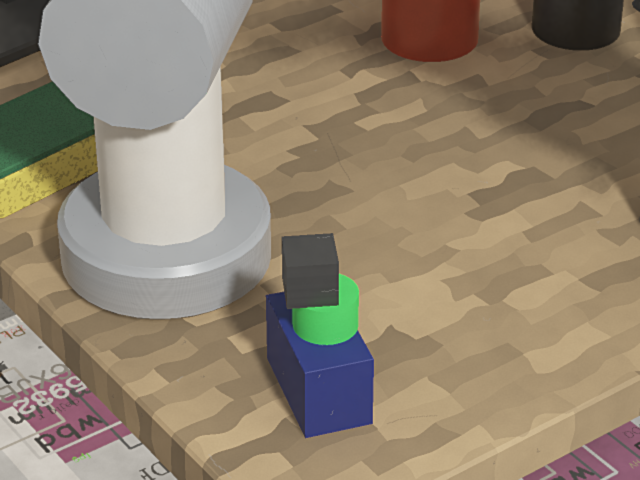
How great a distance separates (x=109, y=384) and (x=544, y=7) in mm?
435

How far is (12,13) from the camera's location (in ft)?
4.318

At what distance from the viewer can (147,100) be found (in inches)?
38.73

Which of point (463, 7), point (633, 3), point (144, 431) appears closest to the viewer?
point (633, 3)

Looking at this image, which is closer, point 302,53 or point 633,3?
point 633,3

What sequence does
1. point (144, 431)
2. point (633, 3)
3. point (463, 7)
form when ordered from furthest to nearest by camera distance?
1. point (463, 7)
2. point (144, 431)
3. point (633, 3)

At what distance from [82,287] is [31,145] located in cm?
11.7

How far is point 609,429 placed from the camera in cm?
102.5

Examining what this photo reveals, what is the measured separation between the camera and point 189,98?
97.8 cm

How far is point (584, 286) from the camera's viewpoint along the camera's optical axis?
1.083 metres

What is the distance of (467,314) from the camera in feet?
3.484

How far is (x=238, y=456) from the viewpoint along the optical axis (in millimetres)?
968

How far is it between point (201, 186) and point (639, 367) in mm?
251

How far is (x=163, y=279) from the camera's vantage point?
103.8 centimetres

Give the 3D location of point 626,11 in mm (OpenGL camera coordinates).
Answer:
(210, 157, -1338)

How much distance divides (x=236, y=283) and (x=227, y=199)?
0.056 metres

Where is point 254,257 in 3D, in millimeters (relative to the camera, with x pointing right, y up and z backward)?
(-36, -10, -1065)

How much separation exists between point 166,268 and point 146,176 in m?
0.050

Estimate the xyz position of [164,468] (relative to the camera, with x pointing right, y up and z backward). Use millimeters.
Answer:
(-156, -229, -1951)

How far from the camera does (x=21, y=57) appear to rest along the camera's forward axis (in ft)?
4.212

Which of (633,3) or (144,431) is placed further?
(144,431)

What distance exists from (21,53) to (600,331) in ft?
1.482
